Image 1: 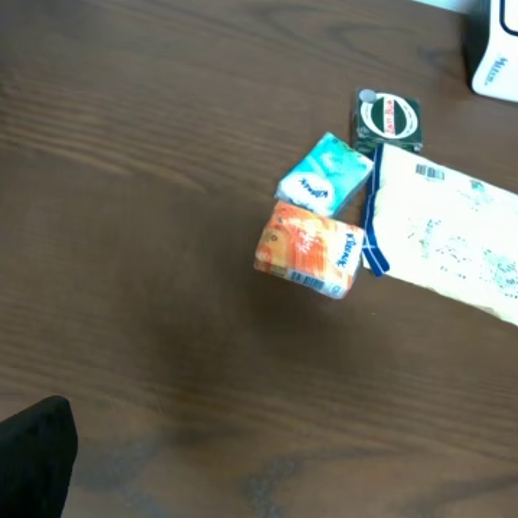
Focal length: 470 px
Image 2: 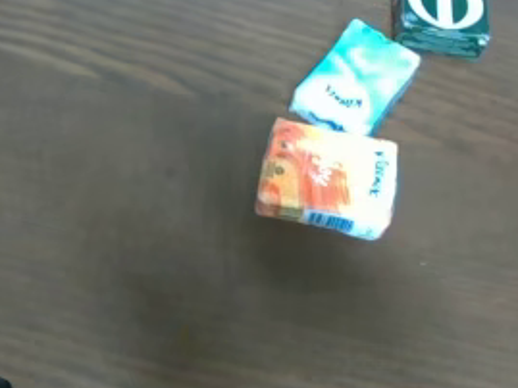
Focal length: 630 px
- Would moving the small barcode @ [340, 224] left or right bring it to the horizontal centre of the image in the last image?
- Left.
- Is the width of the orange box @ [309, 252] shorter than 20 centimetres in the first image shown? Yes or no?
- Yes.
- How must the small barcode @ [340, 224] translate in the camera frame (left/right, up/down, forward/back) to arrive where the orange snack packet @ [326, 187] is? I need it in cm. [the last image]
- Left: 0.7 centimetres; up: 2.0 centimetres; back: 0.4 centimetres.
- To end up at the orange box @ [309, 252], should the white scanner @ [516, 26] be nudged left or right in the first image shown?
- Left.
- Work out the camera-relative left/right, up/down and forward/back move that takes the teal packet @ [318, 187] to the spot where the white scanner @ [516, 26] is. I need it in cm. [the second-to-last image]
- Right: 20.8 centimetres; up: 18.0 centimetres; forward: 10.2 centimetres.
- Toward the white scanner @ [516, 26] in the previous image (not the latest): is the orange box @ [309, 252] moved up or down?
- Up.
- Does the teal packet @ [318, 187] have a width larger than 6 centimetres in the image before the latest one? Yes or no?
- No.
